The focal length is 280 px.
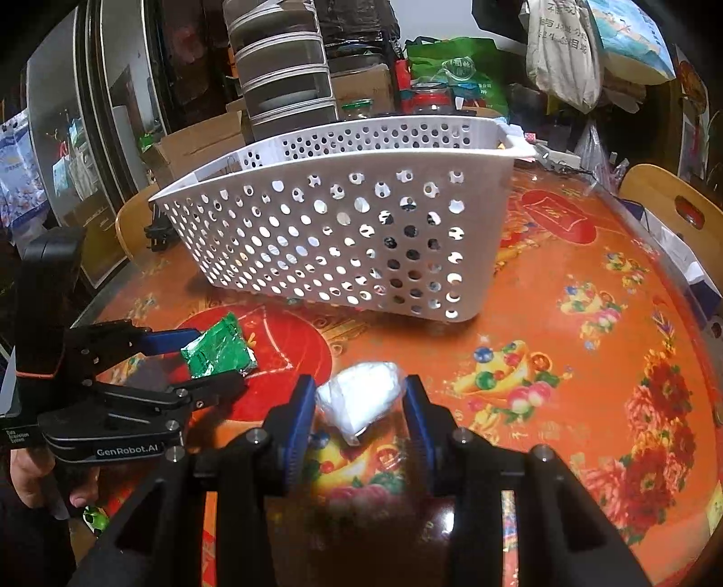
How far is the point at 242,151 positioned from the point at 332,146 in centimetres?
11.6

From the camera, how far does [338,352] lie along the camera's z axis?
19.6 centimetres

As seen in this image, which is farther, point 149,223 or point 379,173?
point 149,223

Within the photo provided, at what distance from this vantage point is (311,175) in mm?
126

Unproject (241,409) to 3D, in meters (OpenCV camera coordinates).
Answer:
(-0.080, 0.069, 0.171)

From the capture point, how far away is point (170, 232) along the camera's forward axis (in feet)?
1.31

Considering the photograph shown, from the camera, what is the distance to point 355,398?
4.20 inches

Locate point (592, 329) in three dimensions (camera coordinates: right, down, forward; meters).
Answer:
(0.188, 0.015, 0.164)

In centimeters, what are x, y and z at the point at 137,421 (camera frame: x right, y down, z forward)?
(-11.1, 5.6, 9.8)

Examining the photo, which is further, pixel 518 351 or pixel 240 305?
pixel 240 305

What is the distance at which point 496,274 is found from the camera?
22.8 centimetres

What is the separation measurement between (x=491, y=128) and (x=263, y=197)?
0.22 metres

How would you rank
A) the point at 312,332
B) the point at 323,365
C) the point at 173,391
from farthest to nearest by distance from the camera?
the point at 312,332 → the point at 323,365 → the point at 173,391

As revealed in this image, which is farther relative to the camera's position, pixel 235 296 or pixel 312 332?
pixel 235 296

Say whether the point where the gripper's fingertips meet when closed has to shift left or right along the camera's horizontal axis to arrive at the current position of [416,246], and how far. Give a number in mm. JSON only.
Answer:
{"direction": "right", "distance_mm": 30}

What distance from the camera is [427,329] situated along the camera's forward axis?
19.8 centimetres

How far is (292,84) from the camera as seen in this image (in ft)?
1.64

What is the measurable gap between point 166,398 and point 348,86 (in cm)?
111.7

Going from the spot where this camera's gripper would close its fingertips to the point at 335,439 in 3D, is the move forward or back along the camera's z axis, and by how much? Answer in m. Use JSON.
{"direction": "forward", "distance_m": 0.021}

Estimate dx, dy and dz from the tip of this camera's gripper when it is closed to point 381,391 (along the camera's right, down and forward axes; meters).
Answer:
(0.008, -0.004, -0.021)

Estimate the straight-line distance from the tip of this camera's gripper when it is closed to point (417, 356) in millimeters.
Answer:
67

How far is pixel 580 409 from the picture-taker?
0.12 meters

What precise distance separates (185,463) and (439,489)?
0.233 ft

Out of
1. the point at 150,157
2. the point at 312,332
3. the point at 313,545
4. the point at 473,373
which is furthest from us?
the point at 150,157

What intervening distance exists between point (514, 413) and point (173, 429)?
18.6cm

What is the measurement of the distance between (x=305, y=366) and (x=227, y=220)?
11.8 cm

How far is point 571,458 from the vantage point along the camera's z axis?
0.11 metres
